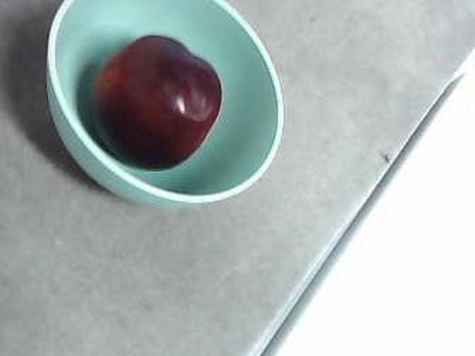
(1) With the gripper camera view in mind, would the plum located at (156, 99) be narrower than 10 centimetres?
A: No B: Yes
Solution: B
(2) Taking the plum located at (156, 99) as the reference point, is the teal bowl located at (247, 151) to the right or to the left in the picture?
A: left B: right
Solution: B
